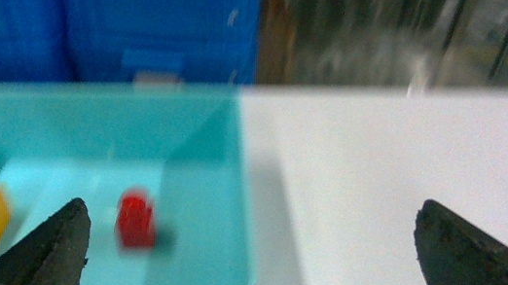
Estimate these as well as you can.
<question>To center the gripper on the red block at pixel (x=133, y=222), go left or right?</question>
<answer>Left</answer>
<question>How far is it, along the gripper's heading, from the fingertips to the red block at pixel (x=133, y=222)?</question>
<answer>17.2 cm</answer>
